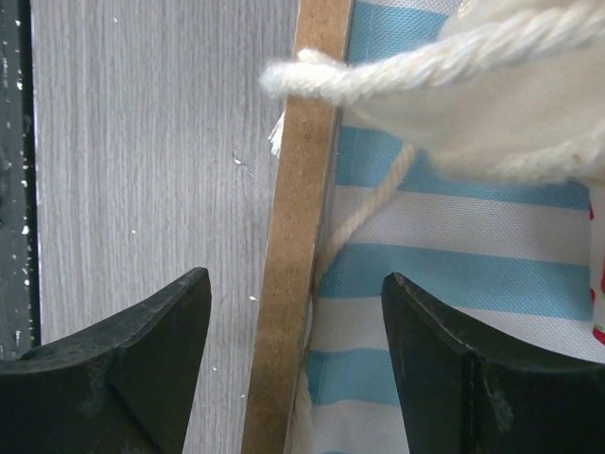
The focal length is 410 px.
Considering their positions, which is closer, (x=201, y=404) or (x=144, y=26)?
(x=144, y=26)

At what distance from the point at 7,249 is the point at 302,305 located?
0.217 meters

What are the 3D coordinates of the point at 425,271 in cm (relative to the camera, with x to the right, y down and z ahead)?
(4.7, 1.7, 15.5)

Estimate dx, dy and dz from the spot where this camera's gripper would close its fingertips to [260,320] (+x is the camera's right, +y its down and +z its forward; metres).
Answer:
(-0.009, 0.005, -0.038)

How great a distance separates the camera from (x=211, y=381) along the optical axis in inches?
9.58

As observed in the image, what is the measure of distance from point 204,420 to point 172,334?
0.553 feet

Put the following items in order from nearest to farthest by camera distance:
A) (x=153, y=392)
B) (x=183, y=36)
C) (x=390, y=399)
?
(x=153, y=392)
(x=390, y=399)
(x=183, y=36)

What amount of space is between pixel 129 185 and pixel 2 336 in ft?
0.408

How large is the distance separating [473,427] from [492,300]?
93 mm

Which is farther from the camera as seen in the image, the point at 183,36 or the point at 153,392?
the point at 183,36

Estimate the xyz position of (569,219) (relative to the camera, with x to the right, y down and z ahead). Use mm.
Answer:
(97, -3, 148)

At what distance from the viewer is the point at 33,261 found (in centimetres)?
24.0

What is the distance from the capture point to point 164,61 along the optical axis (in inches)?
8.77

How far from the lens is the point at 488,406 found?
0.066 m

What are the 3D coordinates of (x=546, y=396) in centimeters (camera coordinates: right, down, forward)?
(3.1, 2.1, 5.1)

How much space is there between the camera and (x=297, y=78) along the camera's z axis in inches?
3.98

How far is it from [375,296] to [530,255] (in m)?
0.059

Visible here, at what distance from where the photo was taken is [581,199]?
0.146 metres

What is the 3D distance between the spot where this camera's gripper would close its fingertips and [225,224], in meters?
0.095

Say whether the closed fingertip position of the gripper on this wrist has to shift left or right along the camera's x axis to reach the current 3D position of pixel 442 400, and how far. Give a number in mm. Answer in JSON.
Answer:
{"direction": "right", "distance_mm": 32}

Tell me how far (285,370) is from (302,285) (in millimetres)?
24

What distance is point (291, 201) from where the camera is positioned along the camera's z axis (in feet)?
0.352

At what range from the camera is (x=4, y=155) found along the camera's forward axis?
0.763 ft

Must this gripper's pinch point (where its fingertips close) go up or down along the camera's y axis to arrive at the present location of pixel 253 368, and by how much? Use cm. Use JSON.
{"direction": "down", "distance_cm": 1.9}

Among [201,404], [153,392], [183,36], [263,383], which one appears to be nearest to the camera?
[153,392]

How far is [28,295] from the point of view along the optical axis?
242 mm

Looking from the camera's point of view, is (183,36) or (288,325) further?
(183,36)
